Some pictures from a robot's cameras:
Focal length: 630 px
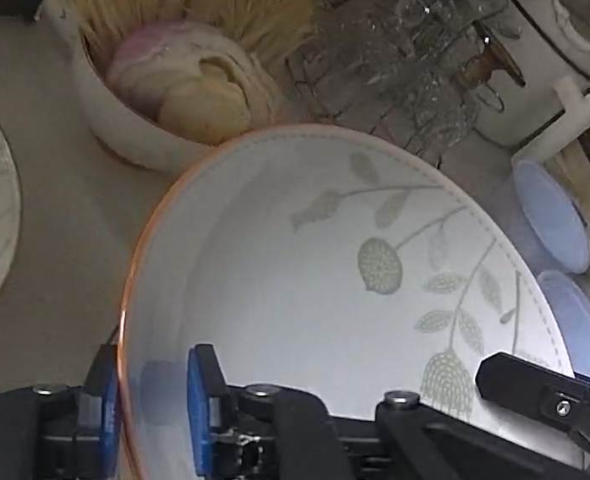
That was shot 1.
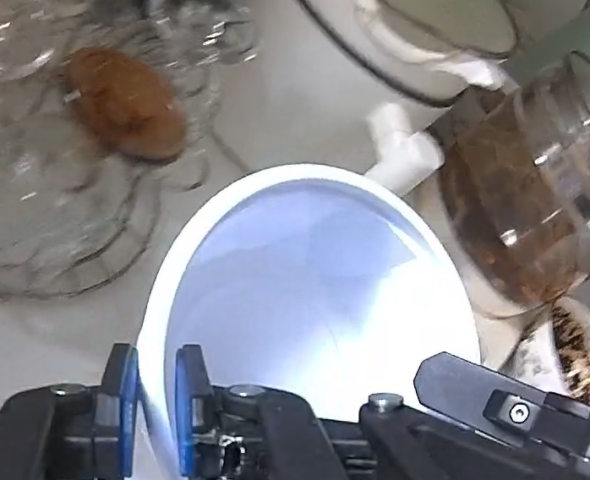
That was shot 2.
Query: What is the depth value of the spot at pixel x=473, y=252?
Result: Approximately 46.7 cm
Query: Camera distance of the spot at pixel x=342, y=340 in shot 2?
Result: Approximately 21.5 cm
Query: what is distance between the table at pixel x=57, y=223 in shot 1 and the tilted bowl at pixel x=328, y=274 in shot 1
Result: Approximately 15.2 cm
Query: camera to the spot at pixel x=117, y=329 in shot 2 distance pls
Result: Approximately 33.8 cm
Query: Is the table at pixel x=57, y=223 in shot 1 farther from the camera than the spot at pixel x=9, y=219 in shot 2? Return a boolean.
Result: True
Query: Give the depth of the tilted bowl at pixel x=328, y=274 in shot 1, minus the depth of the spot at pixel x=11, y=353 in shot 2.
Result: -6.9 cm
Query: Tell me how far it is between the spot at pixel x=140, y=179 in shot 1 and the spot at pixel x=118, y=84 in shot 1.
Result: Approximately 8.2 cm
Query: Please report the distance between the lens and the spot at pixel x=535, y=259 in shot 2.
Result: Approximately 45.3 cm
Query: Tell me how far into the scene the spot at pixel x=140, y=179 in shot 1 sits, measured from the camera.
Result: Approximately 34.7 cm
